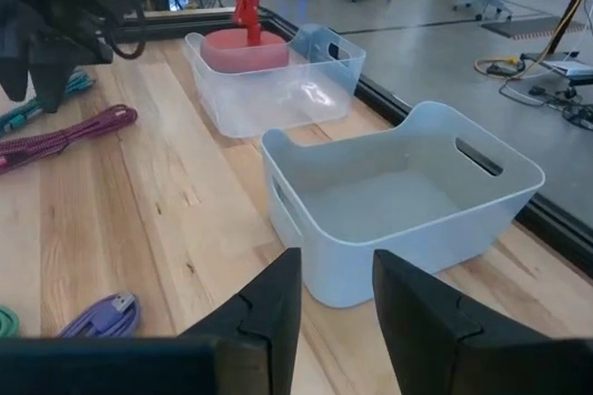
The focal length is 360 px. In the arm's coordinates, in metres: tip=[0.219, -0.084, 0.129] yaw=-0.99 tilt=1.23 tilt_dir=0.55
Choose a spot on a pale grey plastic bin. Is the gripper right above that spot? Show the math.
Pale grey plastic bin: pixel (414, 190)
Spot straight below the gripper: below the image
Offset right in the image: about 0.118 m
Offset up in the image: about 0.222 m
Image right, in the arm's axes = (cos(yaw), sin(yaw)) = (cos(-0.99), sin(-0.99)) = (0.549, -0.836)
Image up, in the arm's axes = (-sin(yaw), cos(yaw)) = (0.836, 0.549)
Move = offset right * image right + offset up * image up = 0.118 * (0.549, -0.836) + 0.222 * (0.836, 0.549) = (0.250, 0.023) m
Target = tip + move = (0.219, -0.084) + (0.250, 0.023) = (0.469, -0.061) m
Distance to move = sqrt(0.250^2 + 0.023^2) = 0.251 m
Lined up (within 0.02 m)? 0.251 >= 0.02, so no
